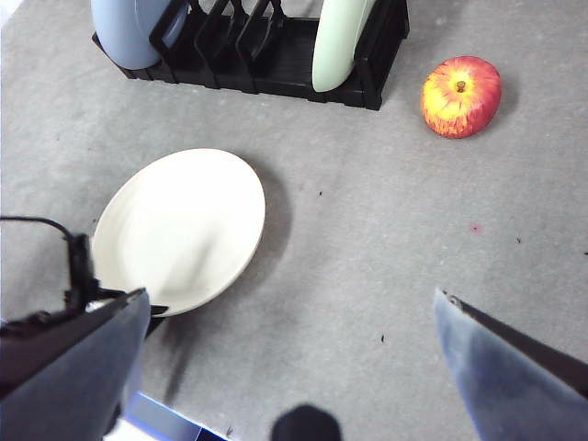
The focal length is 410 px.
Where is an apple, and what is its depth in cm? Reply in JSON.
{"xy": [462, 96], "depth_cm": 37.3}
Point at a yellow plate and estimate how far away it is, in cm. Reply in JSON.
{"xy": [178, 225], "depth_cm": 48.7}
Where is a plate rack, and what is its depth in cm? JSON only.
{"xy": [284, 70], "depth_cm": 52.7}
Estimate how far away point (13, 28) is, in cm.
80.9
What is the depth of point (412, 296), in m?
0.376
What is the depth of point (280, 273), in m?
0.425
